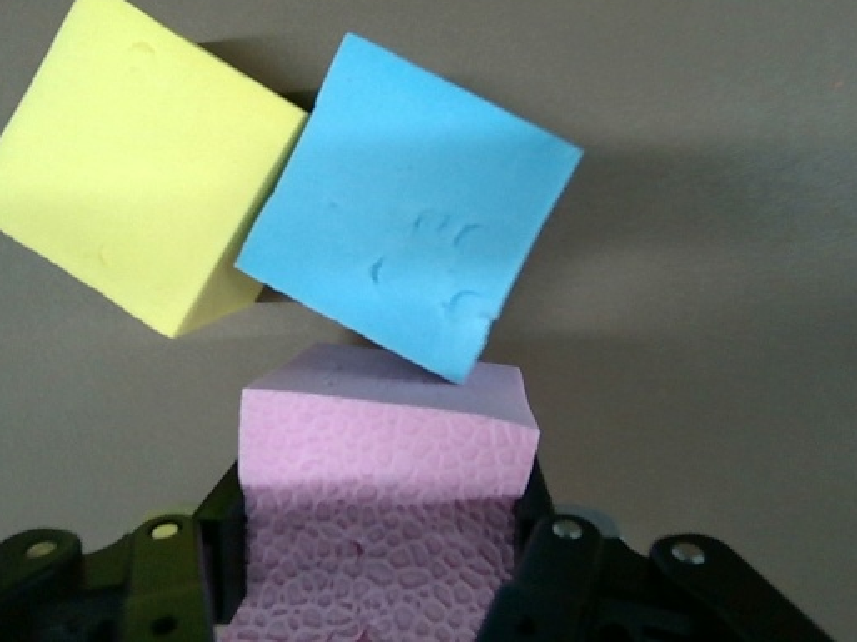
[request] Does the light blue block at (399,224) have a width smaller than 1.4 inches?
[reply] no
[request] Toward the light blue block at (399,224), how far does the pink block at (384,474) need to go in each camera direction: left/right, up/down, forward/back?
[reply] right: 0.1 inches; up: 1.9 inches; forward: 0.9 inches
